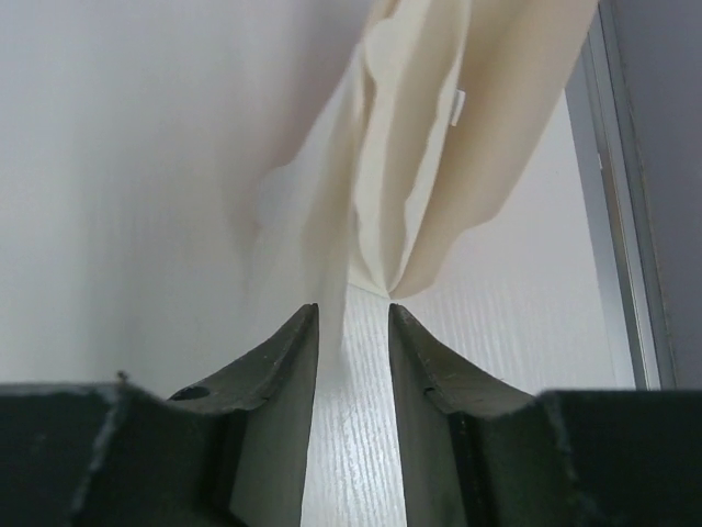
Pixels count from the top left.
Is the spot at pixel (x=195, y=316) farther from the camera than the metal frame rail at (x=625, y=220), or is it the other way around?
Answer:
The metal frame rail at (x=625, y=220)
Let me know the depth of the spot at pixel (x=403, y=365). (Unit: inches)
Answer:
4.2 in
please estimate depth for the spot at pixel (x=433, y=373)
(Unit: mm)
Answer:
86 mm
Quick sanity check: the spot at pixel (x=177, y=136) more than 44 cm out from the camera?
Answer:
No
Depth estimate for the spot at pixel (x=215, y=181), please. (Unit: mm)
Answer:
215 mm
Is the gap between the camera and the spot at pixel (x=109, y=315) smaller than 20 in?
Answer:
Yes
